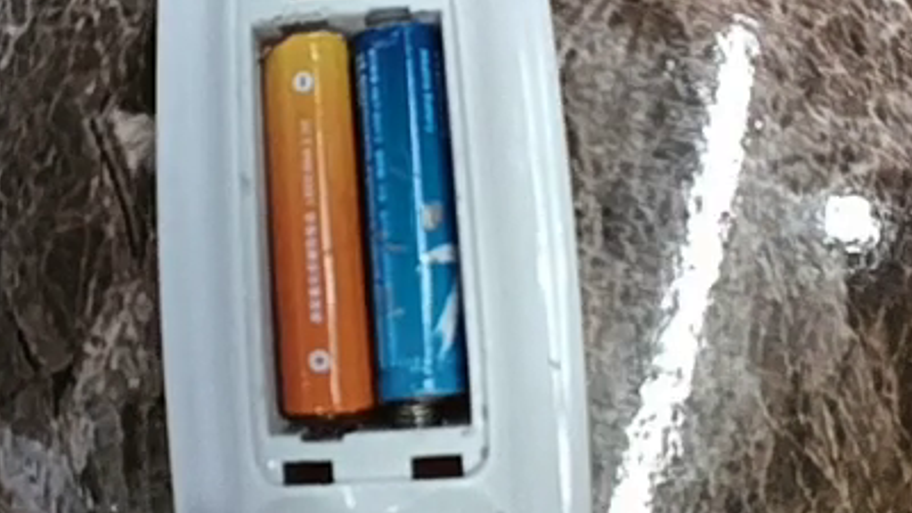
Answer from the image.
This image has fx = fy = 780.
How long is it, the orange battery at (318, 233)? Reply in plain English.
Answer: The estimate for the length of the orange battery at (318, 233) is 43 millimetres.
Longest visible extent of the blue battery at (397, 55)? Reply in plain English.
Answer: In real life, the blue battery at (397, 55) is about 44 millimetres long.
What distance is the blue battery at (397, 55) from the camera at? Reply in plain English.
Answer: In camera coordinates, the blue battery at (397, 55) has a depth of 87 millimetres.
